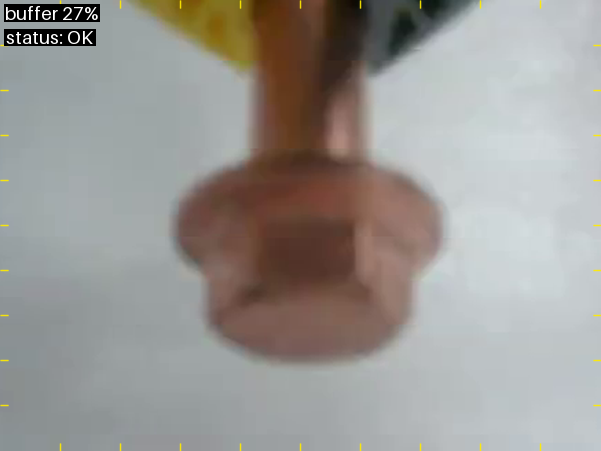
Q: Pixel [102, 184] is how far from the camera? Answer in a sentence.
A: I'd estimate 148 millimetres.
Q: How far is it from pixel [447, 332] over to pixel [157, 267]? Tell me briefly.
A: About 78 millimetres apart.
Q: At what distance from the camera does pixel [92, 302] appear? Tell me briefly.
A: Approximately 168 millimetres.
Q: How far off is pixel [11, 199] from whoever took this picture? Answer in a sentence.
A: The camera is 151 millimetres from pixel [11, 199].
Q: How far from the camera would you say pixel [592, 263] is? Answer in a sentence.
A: The depth is 155 millimetres.
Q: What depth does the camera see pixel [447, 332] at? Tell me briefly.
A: Approximately 169 millimetres.
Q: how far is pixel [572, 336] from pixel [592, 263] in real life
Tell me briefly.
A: Looks like 24 millimetres.
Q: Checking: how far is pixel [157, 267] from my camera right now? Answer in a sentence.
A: Its depth is about 161 millimetres.
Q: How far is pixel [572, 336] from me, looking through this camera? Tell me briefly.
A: Roughly 169 millimetres from the viewpoint.
